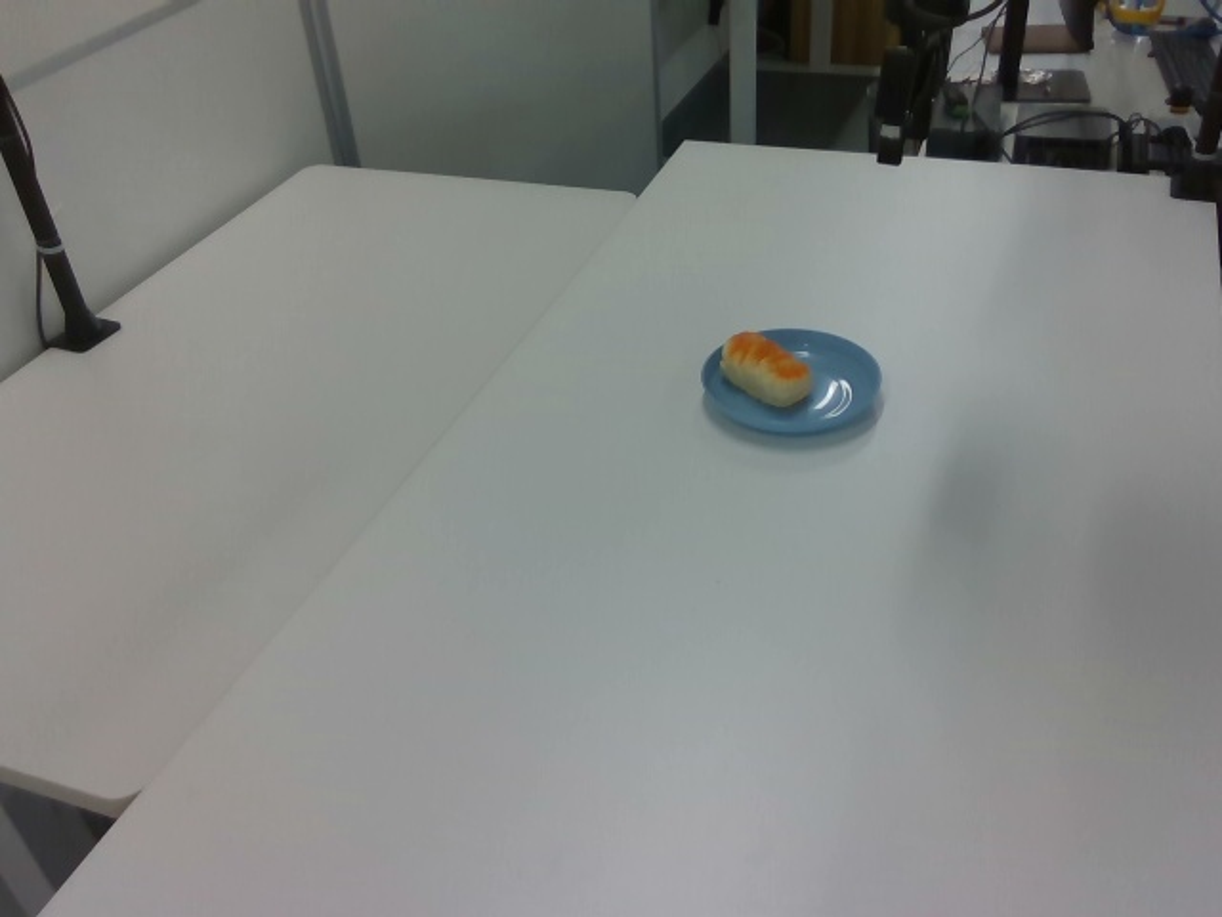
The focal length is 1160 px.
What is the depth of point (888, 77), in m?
0.99
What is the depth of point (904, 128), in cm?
102.2
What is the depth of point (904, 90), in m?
0.98
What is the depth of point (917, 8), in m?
0.98
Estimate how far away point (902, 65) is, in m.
0.98
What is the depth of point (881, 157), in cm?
103.7
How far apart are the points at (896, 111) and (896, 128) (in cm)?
2.4
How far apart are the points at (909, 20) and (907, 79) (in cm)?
5.4
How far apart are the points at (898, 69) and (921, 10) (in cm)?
5.4
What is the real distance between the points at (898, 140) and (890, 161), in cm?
2.1
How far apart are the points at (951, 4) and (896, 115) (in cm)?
10.0
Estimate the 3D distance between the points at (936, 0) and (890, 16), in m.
0.04
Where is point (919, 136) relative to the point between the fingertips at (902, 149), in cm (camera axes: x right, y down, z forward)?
2.4, -2.1, 3.1
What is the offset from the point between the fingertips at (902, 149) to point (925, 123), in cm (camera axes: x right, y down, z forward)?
2.7, -3.1, 2.2
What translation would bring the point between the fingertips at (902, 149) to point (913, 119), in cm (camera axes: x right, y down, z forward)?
1.7, -3.6, 2.6
